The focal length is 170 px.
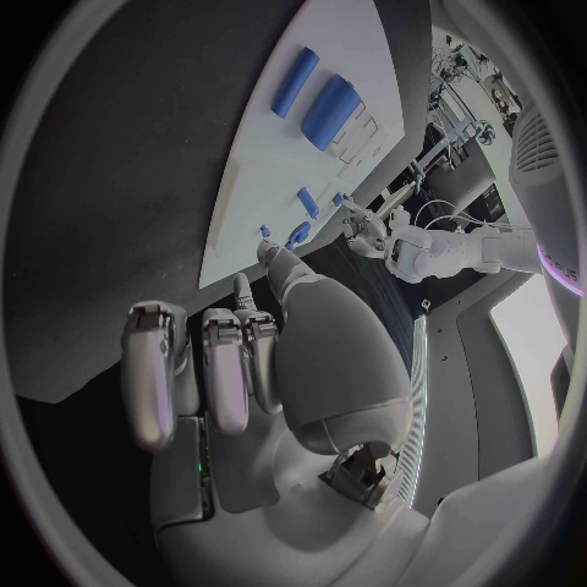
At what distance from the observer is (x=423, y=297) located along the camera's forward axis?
225.2 centimetres

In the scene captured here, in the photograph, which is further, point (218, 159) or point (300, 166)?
point (300, 166)

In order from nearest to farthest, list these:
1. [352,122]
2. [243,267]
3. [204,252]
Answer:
[352,122], [204,252], [243,267]

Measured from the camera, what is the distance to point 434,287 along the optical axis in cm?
209.6

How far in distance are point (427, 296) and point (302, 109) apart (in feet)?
10.245

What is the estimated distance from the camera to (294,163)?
178mm

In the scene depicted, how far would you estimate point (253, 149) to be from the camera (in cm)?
13.2

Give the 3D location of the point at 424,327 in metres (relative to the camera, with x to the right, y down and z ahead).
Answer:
(2.241, 0.455, 2.163)

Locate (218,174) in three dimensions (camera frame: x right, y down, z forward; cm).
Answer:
(-7.1, -9.4, 13.9)

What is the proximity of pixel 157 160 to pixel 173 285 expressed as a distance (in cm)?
17.7

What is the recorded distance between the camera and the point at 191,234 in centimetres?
17.7

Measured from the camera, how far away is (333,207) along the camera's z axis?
1.334ft

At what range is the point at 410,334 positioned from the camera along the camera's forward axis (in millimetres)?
2224

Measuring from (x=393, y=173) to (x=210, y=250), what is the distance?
0.653 meters

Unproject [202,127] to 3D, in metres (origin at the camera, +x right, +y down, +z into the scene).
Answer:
(-0.067, -0.101, 0.092)

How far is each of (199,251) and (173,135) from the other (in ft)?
0.484

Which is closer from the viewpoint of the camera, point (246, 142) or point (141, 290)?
point (246, 142)

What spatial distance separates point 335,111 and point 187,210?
165 millimetres

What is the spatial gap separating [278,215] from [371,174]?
0.328 meters

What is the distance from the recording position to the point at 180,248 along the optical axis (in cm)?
18.1

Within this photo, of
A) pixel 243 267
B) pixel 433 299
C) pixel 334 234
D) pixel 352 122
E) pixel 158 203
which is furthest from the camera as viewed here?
pixel 433 299

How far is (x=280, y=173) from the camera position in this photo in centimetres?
17.5
